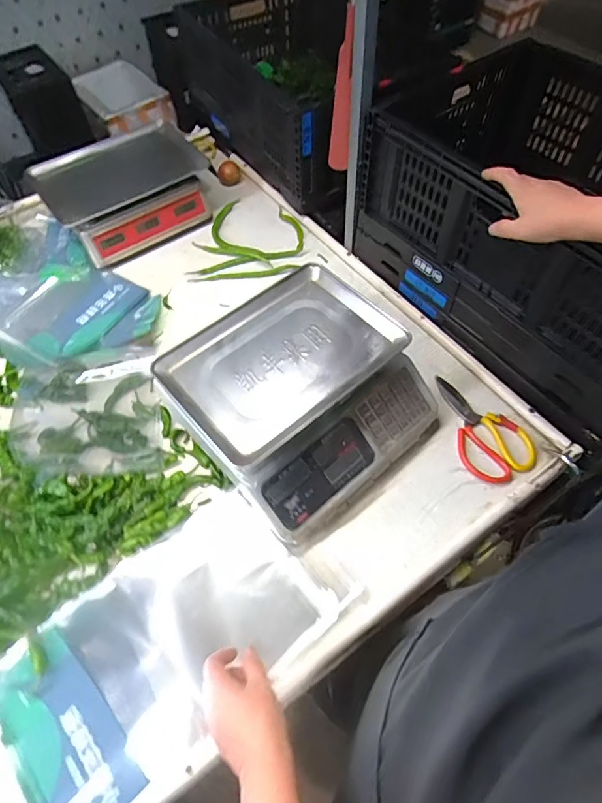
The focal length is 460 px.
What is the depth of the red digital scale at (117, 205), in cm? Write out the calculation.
Opposite edges: (56, 219), (209, 164)
Actual size ≈ 36.7 cm
Size in pixels = √((209 - 56)² + (219 - 164)²) = 163 px
Depth = focal length · actual size / size in pixels = 460 · 36.7 / 163 = 103.6 cm
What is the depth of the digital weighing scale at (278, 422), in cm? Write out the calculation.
Opposite edges: (231, 311), (380, 477)
Actual size ≈ 35.4 cm
Size in pixels = √((380 - 231)² + (477 - 311)²) = 223 px
Depth = focal length · actual size / size in pixels = 460 · 35.4 / 223 = 73.0 cm
